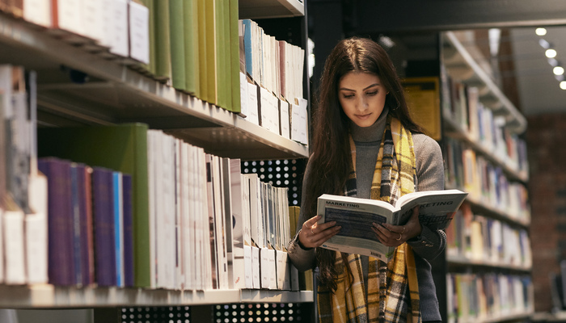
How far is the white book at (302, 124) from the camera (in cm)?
319.9
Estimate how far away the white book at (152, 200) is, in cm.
222.3
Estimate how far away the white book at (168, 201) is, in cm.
229.2
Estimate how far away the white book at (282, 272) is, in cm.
296.8
